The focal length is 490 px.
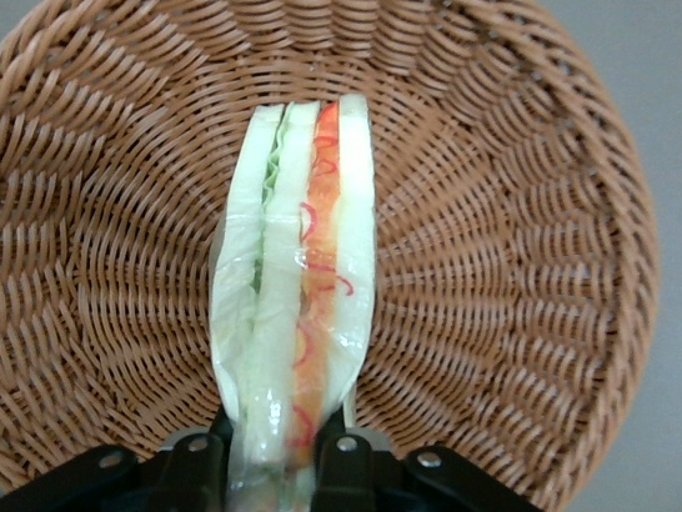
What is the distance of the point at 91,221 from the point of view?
0.224 metres

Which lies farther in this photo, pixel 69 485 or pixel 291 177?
pixel 291 177

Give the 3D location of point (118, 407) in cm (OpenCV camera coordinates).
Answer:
(-11.4, 7.7, 24.3)

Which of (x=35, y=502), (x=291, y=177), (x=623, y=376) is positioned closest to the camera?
(x=35, y=502)

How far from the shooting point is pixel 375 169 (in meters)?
0.222

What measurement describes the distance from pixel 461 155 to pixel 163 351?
0.171 meters

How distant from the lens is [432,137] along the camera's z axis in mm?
223

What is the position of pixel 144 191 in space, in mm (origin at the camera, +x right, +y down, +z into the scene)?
(-92, -30, 222)

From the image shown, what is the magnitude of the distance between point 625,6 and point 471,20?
4.16 inches

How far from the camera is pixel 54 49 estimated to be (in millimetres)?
172

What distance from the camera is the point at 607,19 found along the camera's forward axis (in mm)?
232

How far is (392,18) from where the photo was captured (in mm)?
190

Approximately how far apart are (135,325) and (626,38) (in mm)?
273

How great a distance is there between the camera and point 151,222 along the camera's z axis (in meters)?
0.226

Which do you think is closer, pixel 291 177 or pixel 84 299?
pixel 291 177

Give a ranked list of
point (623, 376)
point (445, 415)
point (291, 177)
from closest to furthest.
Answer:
1. point (291, 177)
2. point (623, 376)
3. point (445, 415)

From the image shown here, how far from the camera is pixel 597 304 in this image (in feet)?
0.672

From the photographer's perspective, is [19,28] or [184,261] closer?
[19,28]

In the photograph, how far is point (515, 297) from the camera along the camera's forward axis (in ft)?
0.787

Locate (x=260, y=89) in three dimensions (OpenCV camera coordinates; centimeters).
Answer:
(-3.6, -7.5, 21.6)

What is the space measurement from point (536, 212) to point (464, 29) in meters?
0.087

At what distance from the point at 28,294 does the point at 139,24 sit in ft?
0.419

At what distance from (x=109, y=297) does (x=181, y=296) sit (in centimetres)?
3.6
